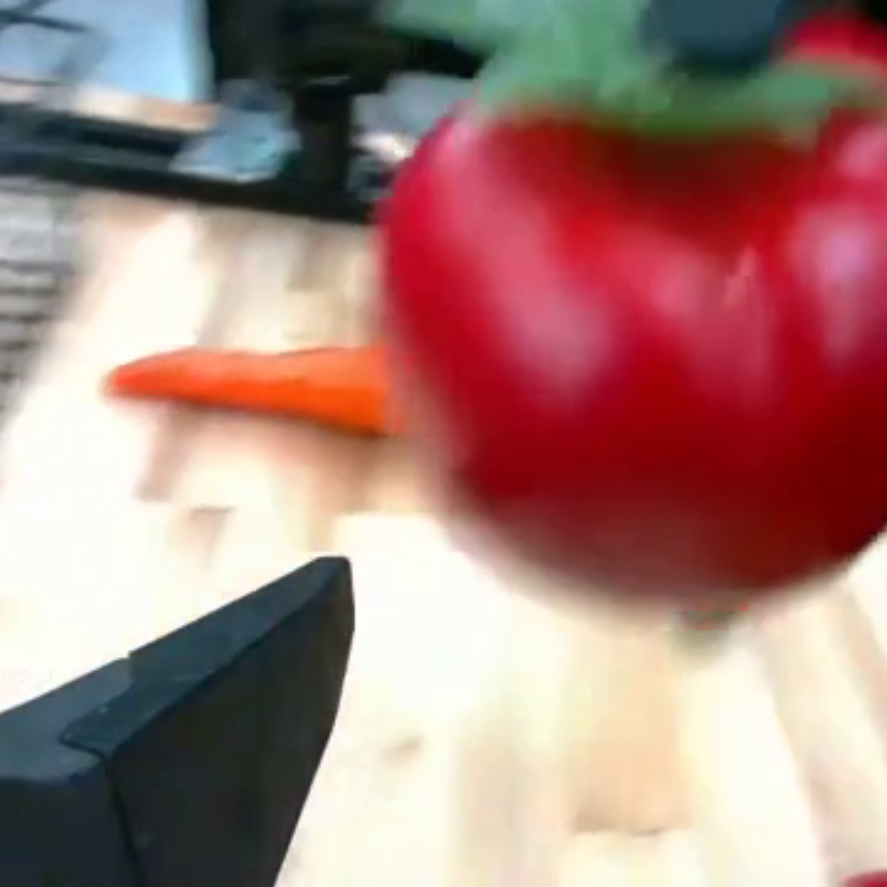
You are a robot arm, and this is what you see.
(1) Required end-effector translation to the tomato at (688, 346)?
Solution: right: 0.2 cm, up: 3.9 cm, back: 2.1 cm
